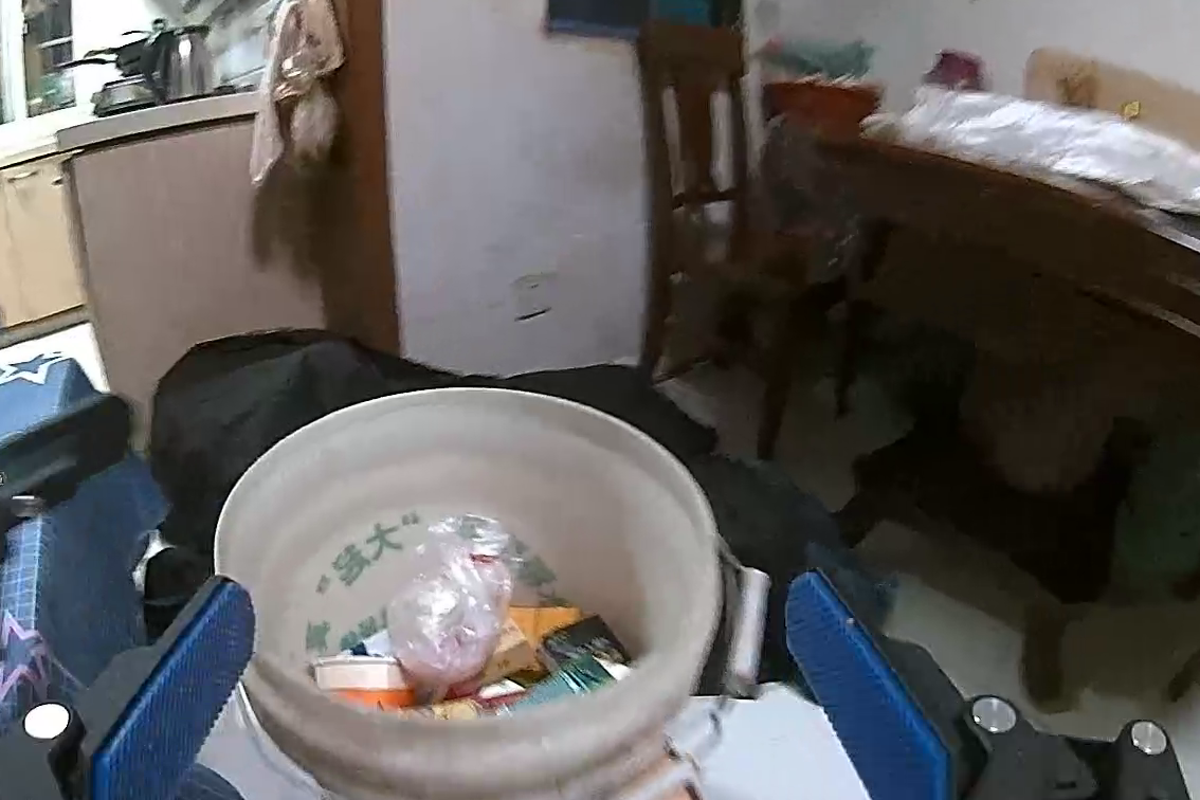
Placing ten identical items end to end, which would make the shorter row: ten of the plastic bag near (449, 613) or the white plastic bucket near (601, 508)? the plastic bag
If your backpack had only a little room left, which would be easier to squeeze in: the plastic bag near (449, 613) or the white plastic bucket near (601, 508)? the plastic bag
